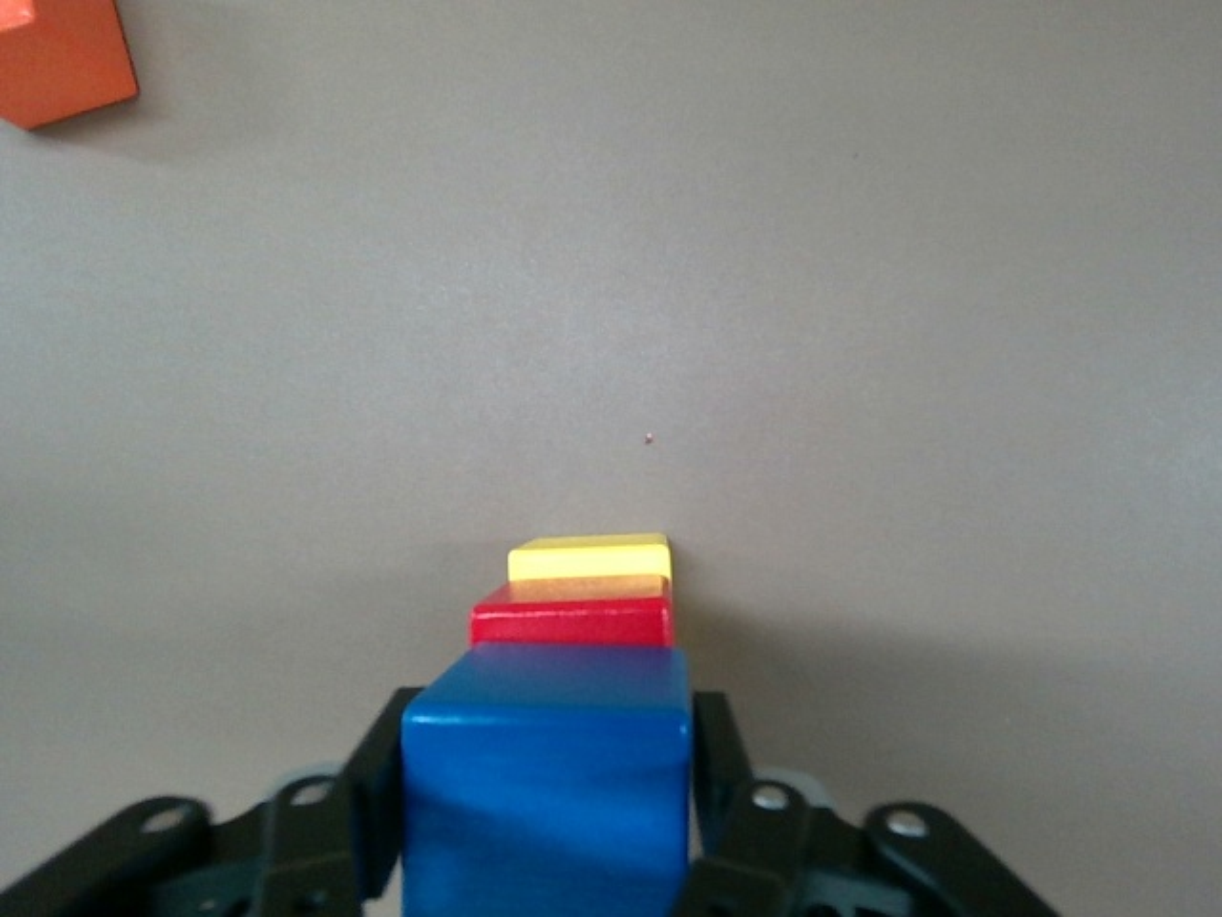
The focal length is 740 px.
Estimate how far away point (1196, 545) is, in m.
0.261
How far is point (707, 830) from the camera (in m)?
0.126
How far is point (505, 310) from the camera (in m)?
0.278
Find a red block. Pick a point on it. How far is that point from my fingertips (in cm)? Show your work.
Where the fingertips would meet: pixel (567, 730), depth ≈ 16.4 cm
Red block: pixel (583, 610), depth ≈ 17.5 cm
Forward = object depth - fingertip depth = 17.5 - 16.4 = 1.1 cm
Right of the fingertips ≈ 0.3 cm
Down from the fingertips ≈ -2.4 cm
Distance = √(forward² + right² + down²) = √(1.1² + 0.3² + (-2.4)²) = 2.7 cm
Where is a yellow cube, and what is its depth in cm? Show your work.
Position in the image: (583, 554)
Edge pixels: (508, 557), (668, 555)
Apparent size = √((668 - 508)² + (557 - 555)²) = 160 px
Actual size ≈ 4.9 cm
Distance = focal length · actual size / apparent size = 740 · 4.9 / 160 = 22.7 cm
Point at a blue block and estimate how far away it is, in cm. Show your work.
Position in the image: (545, 749)
Edge pixels: (405, 780), (688, 780)
Apparent size = 688 - 405 = 283 px
Actual size ≈ 4.9 cm
Distance = focal length · actual size / apparent size = 740 · 4.9 / 283 = 12.8 cm
